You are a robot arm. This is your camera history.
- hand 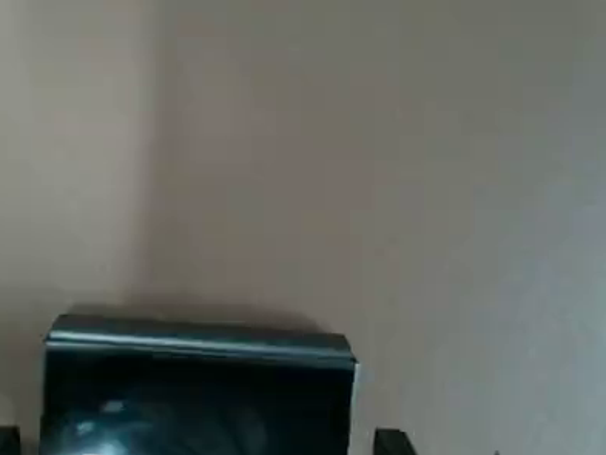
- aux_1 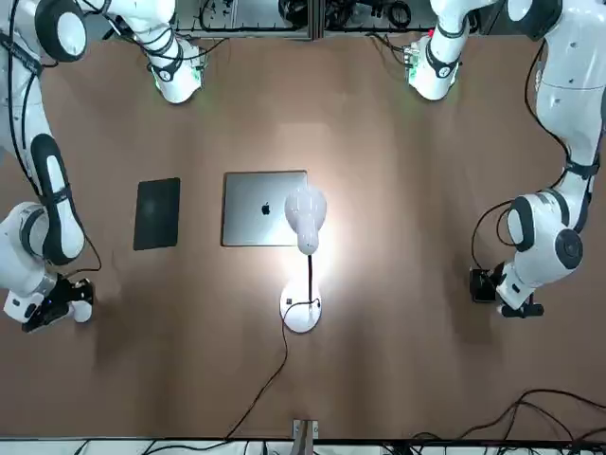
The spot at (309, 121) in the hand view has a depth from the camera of fourteen centimetres.
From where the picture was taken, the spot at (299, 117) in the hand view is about fourteen centimetres away.
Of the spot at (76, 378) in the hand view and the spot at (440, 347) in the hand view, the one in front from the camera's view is the spot at (76, 378) in the hand view.
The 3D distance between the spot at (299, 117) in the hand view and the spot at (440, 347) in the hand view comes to seven centimetres.
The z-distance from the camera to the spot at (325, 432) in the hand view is thirteen centimetres.
